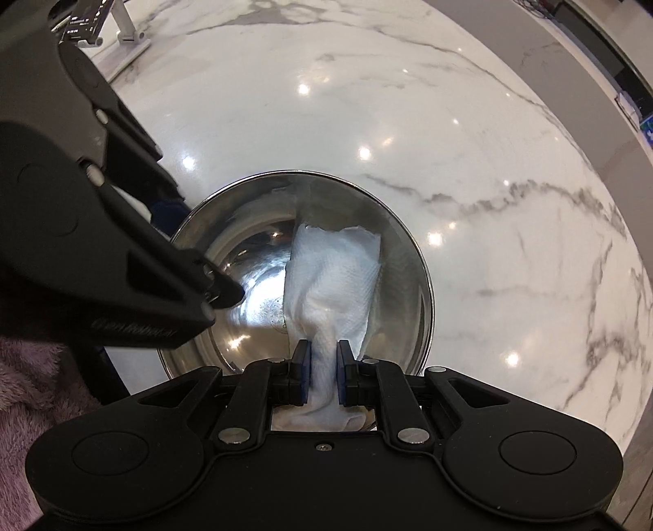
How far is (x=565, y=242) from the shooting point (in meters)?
0.24

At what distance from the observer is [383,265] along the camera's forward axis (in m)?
0.14

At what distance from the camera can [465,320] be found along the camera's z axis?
0.21m

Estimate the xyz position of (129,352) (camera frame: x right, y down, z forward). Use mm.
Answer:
(-133, 52, 173)

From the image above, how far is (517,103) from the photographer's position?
0.925ft

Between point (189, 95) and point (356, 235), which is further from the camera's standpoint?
point (189, 95)

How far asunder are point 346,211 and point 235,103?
0.17m

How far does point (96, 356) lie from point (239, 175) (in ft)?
0.55

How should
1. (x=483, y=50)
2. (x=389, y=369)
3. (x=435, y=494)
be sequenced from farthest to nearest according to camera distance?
(x=483, y=50), (x=389, y=369), (x=435, y=494)

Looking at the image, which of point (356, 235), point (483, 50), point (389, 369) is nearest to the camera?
point (389, 369)

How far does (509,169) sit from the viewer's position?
24.9cm

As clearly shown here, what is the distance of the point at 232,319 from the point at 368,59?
28.4cm

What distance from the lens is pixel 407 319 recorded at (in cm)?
13.7

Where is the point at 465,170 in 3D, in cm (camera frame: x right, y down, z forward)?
(12.4, -9.3, 23.9)

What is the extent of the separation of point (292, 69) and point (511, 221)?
246mm

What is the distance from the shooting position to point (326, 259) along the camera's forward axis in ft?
0.47

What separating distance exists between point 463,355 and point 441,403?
0.489ft

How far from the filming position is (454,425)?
6.2 cm

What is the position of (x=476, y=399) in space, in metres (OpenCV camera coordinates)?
(0.041, 0.034, 0.071)

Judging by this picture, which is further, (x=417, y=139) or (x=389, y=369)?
(x=417, y=139)

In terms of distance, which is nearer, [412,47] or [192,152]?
[192,152]

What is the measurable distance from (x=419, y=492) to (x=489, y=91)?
0.39 meters

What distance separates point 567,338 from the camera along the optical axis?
0.716 feet
